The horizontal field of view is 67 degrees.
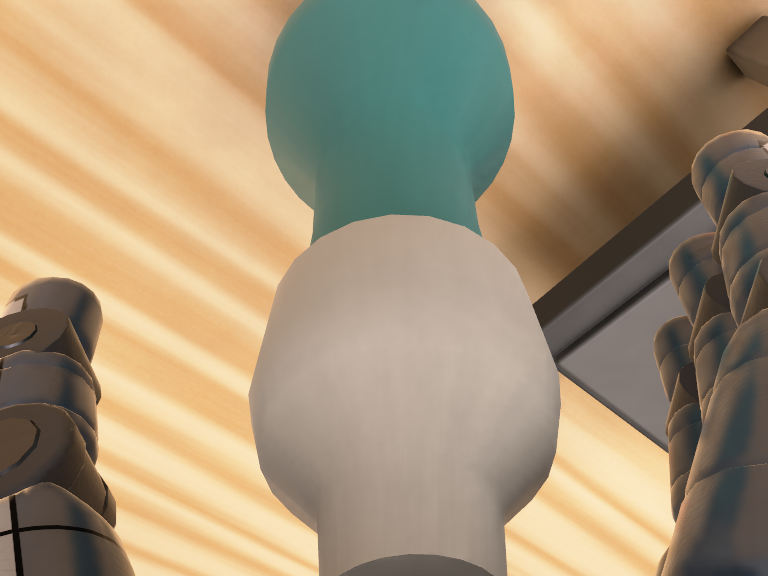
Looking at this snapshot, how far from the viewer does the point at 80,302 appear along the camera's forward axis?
12.9cm

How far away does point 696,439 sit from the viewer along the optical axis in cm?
11.1

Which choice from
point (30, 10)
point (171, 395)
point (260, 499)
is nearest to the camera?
point (30, 10)

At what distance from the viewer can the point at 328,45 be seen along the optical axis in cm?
12.0

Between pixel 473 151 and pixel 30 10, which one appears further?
pixel 30 10

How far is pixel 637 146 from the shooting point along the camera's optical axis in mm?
319

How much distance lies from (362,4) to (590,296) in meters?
0.161

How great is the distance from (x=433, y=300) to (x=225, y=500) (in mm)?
485

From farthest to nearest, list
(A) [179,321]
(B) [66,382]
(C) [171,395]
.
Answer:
(C) [171,395], (A) [179,321], (B) [66,382]

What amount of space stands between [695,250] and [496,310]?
0.093 meters

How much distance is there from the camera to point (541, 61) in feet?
0.967

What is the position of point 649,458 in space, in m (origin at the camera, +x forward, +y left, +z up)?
(0.457, -0.209, -0.134)

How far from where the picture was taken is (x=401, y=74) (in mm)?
110

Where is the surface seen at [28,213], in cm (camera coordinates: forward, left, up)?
(33.9, 20.7, 4.3)

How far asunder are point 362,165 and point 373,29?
4.7cm

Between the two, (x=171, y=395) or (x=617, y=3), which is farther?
(x=171, y=395)

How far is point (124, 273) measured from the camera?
0.361m

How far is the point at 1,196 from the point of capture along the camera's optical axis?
0.333 m

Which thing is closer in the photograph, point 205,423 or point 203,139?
point 203,139

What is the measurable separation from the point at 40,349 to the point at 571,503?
47.0cm

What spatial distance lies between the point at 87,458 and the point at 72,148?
277 mm

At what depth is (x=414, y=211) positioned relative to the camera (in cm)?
7.1

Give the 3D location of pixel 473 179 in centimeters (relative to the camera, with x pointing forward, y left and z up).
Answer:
(12.2, -1.9, 2.3)
